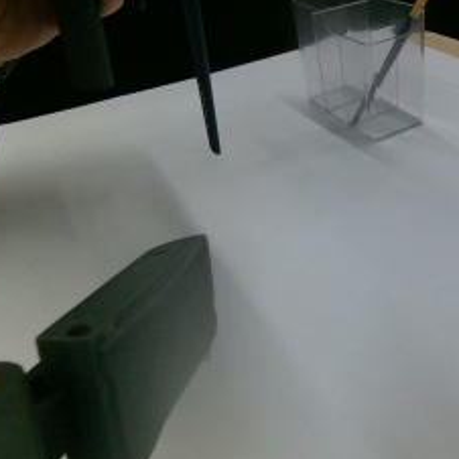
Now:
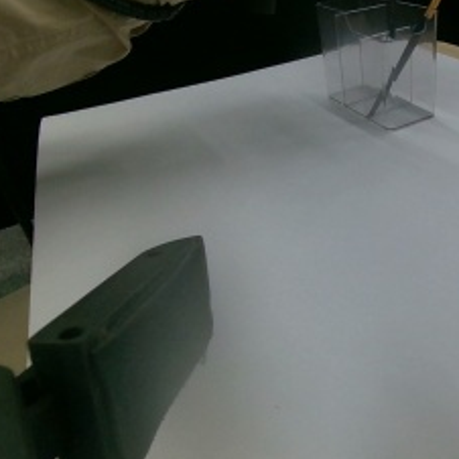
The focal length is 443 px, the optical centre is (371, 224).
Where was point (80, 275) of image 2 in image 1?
[28, 321]
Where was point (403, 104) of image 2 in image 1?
[389, 109]
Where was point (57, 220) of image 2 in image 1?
[7, 251]
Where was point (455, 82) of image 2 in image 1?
[445, 81]
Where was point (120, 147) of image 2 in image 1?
[82, 160]
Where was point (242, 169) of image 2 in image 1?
[213, 188]
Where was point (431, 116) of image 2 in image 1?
[420, 123]
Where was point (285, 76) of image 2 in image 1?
[263, 74]
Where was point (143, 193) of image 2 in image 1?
[103, 218]
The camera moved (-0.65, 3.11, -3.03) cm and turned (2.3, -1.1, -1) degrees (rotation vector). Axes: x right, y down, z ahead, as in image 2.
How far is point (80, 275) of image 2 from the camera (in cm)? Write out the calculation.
Same point in image 1: (28, 321)
Lens distortion: small
With the camera's turn undone = (28, 321) rotated by (-2.3, 1.1, 1) degrees = (37, 332)
Parallax in y = 332 - 275 = 57 px
Pixels from centre = 332 - 224 = 108 px
Depth = (focal length · move down - pixels from centre · move ahead) / parallax = (443 · 3.11 - 108 · (-3.03)) / 57 = (1377.73 - (-327.24)) / 57 = 1704.97 / 57 = 29.9 cm
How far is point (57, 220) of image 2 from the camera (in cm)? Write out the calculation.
Same point in image 1: (7, 251)
Lens distortion: small
With the camera's turn undone = (7, 251) rotated by (-2.3, 1.1, 1) degrees = (19, 262)
Parallax in y = 262 - 220 = 42 px
Pixels from centre = 262 - 224 = 38 px
Depth = (focal length · move down - pixels from centre · move ahead) / parallax = (443 · 3.11 - 38 · (-3.03)) / 42 = (1377.73 - (-115.14)) / 42 = 1492.87 / 42 = 35.5 cm
